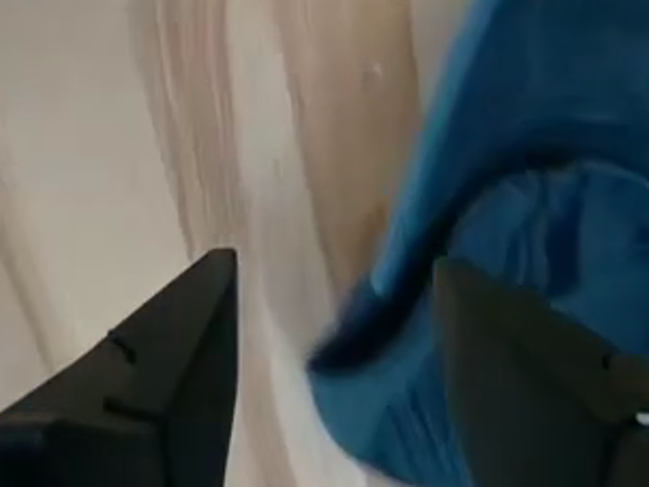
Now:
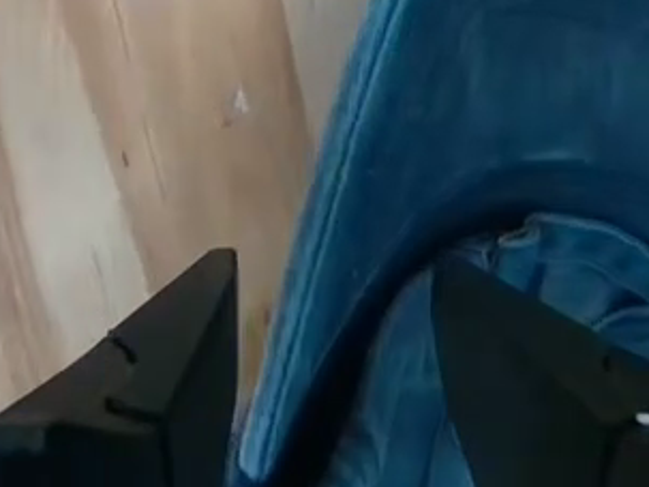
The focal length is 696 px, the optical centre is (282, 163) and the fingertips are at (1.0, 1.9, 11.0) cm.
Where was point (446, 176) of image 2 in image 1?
[514, 124]
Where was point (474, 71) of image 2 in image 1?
[537, 53]
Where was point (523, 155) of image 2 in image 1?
[570, 115]
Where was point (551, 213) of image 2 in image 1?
[588, 158]
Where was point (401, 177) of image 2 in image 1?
[480, 129]
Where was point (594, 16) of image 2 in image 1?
[626, 19]
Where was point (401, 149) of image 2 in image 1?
[481, 111]
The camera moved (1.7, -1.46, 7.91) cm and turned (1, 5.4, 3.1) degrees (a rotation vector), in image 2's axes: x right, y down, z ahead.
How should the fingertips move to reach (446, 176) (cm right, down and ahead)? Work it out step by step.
Match in image 1: (514, 124)
Lens distortion: small
Without the rotation = (514, 124) rotated by (-1, -5.4, -3.1) degrees = (441, 127)
Disparity in y = 127 − 176 = -49 px
Pixels from centre = 127 − 163 = -36 px
Depth = (focal length × move down − pixels from centre × move ahead) / disparity = (696 × (-1.46) − (-36) × 7.91) / (-49) = (-1016.16 − (-284.76)) / (-49) = -731.4 / (-49) = 14.9 cm
Right of the camera = (x − centre x) × depth / focal length = (446 − 282) × 14.9 / 696 = 3.5 cm
Down from the camera = (y − centre y) × depth / focal length = (176 − 163) × 14.9 / 696 = 0.3 cm
Offset = (right, down, depth) − fingertips = (3.5, 0.3, 14.9) − (1.0, 1.9, 11.0) = (2.5, -1.6, 3.9) cm
Between the fingers? no
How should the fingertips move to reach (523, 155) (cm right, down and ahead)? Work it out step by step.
Match in image 1: (570, 115)
Lens distortion: small
Without the rotation = (570, 115) rotated by (-1, -5.4, -3.1) degrees = (493, 115)
Disparity in y = 115 − 155 = -40 px
Pixels from centre = 115 − 163 = -48 px
Depth = (focal length × move down − pixels from centre × move ahead) / disparity = (696 × (-1.46) − (-48) × 7.91) / (-40) = (-1016.16 − (-379.68)) / (-40) = -636.48 / (-40) = 15.9 cm
Right of the camera = (x − centre x) × depth / focal length = (523 − 282) × 15.9 / 696 = 5.5 cm
Down from the camera = (y − centre y) × depth / focal length = (155 − 163) × 15.9 / 696 = -0.2 cm
Offset = (right, down, depth) − fingertips = (5.5, -0.2, 15.9) − (1.0, 1.9, 11.0) = (4.5, -2.1, 4.9) cm
Between the fingers? no
